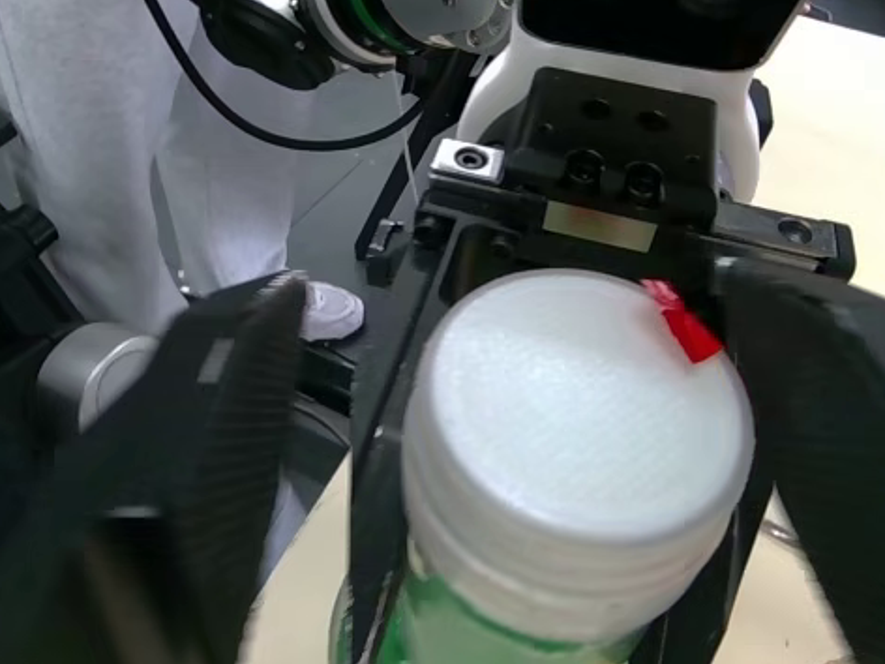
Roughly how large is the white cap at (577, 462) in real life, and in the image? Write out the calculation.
Physical size ≈ 3.8 cm
Endpoints: (426, 349), (706, 559)
Apparent size = √((706 - 426)² + (559 - 349)²) = 350 px
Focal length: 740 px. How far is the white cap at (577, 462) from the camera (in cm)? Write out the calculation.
Distance = focal length × physical size / apparent size = 740 × 3.8 / 350 = 8.0 cm
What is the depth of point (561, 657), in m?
0.085
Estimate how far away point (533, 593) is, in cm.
7.7
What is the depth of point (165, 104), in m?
0.719
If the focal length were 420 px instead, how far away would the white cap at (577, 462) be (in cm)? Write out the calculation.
Distance = focal length × physical size / apparent size = 420 × 3.8 / 350 = 4.6 cm
